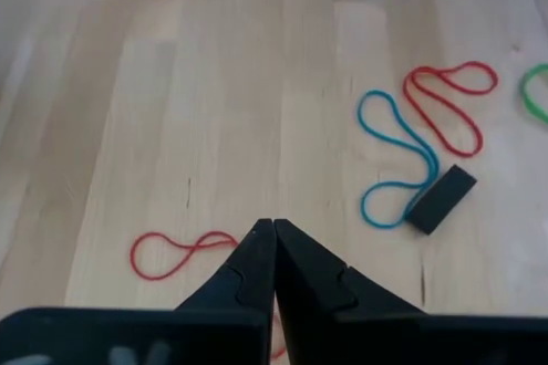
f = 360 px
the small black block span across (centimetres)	2.0
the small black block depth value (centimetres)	25.3
